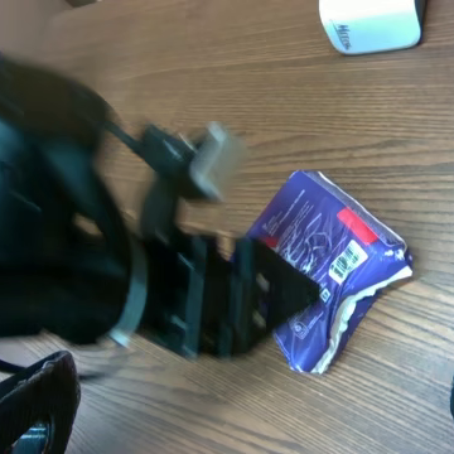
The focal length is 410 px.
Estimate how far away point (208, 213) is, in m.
0.48
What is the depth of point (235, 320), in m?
0.22
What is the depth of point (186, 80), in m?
0.57
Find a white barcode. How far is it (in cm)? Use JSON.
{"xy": [351, 257], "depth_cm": 30.8}
